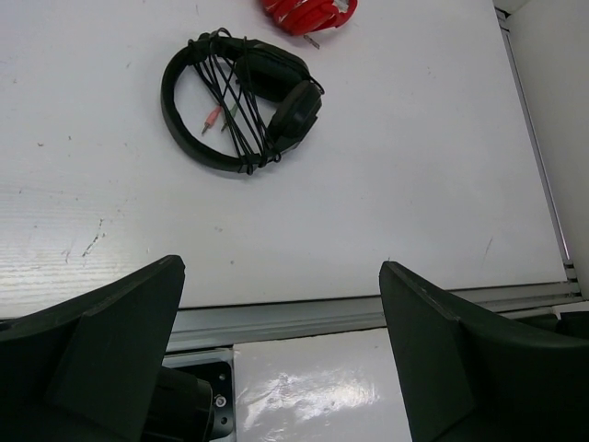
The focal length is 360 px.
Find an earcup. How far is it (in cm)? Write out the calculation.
Pixel: (295, 115)
Endpoints: (281, 138), (315, 85)
Apparent span = sqrt((315 - 281)^2 + (138 - 85)^2) = 63 px
Physical span ≈ 7.6 cm
Distance from the camera = focal length * physical span / apparent span = 360 * 7.6 / 63 = 43.4 cm
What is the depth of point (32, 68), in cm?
35.7
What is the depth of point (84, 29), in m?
0.391
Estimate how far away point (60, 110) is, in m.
0.359
